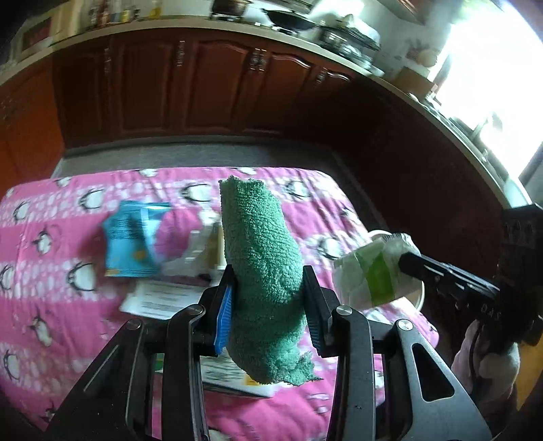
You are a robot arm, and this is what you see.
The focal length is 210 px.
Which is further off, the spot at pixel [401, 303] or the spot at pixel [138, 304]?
the spot at pixel [401, 303]
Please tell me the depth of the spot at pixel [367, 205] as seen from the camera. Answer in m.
1.39 meters
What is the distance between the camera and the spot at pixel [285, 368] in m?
0.09 meters
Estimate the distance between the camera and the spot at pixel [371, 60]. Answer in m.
1.29 meters
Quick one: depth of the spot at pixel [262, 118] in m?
1.25 meters
